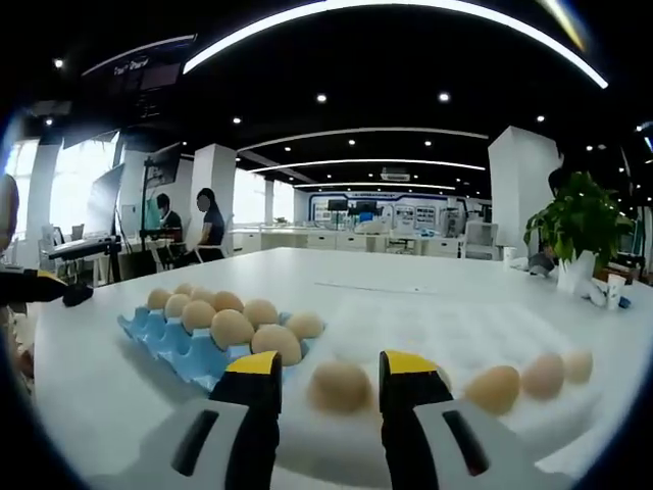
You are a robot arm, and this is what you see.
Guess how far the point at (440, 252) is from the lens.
roughly 2.49 m
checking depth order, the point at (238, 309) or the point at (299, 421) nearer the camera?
the point at (299, 421)
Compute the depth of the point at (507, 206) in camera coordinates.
roughly 2.54 m
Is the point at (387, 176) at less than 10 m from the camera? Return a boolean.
true
